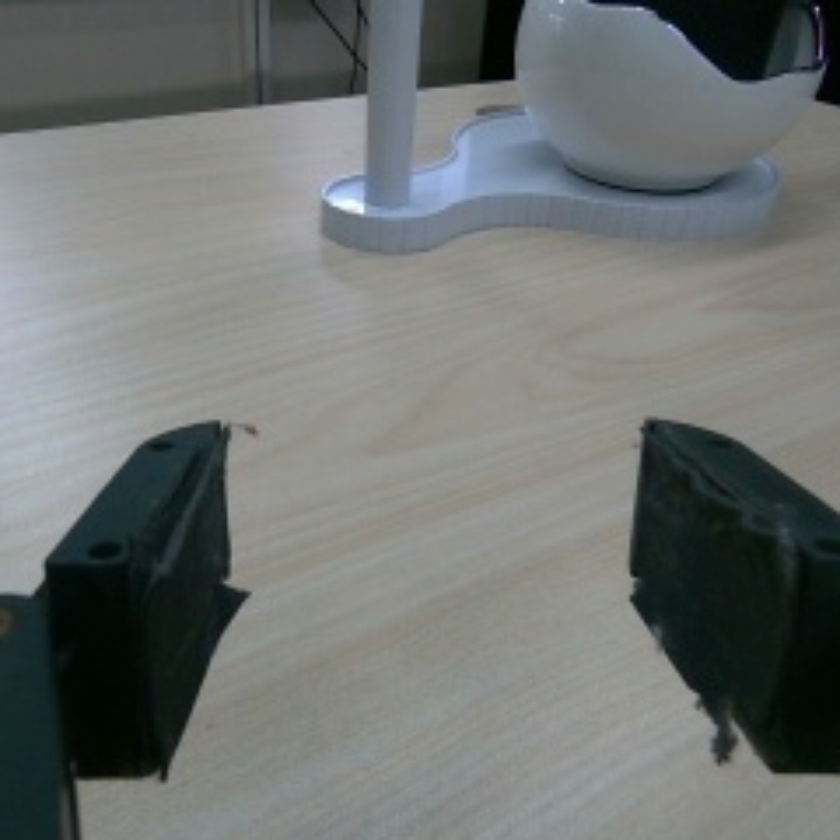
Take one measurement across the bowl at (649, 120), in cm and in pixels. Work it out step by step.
Actual size ≈ 12.1 cm
Edges: (521, 93), (808, 102)
Size in pixels = √((808 - 521)² + (102 - 93)²) = 287 px
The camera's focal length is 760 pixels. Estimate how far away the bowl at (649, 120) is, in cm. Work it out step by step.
Distance from the camera = focal length × actual size / size in pixels = 760 × 12.1 / 287 = 32.0 cm
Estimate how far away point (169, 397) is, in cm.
22.8
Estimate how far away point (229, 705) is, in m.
0.15
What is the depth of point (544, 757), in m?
0.14
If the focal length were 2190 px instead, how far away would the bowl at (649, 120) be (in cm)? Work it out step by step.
Distance from the camera = focal length × actual size / size in pixels = 2190 × 12.1 / 287 = 92.3 cm
